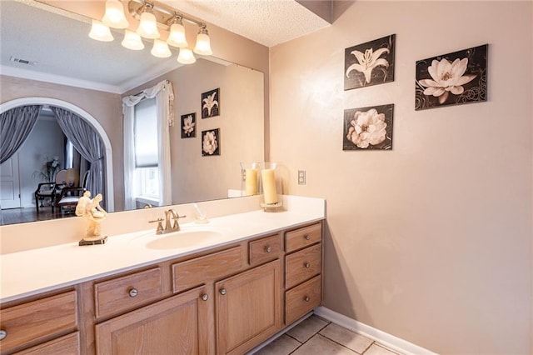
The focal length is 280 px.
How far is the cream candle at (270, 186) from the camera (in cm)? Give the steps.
Edge pixels: (267, 168), (271, 204)
Real span ≈ 30.4 cm
Span in pixels = √((271 - 267)² + (204 - 168)²) = 36 px
Depth = focal length · real span / span in pixels = 280 · 30.4 / 36 = 236.4 cm
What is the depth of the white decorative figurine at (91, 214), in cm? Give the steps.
Edge pixels: (88, 190), (92, 244)
Real span ≈ 28.0 cm
Span in pixels = √((92 - 88)² + (244 - 190)²) = 54 px
Depth = focal length · real span / span in pixels = 280 · 28.0 / 54 = 145.2 cm
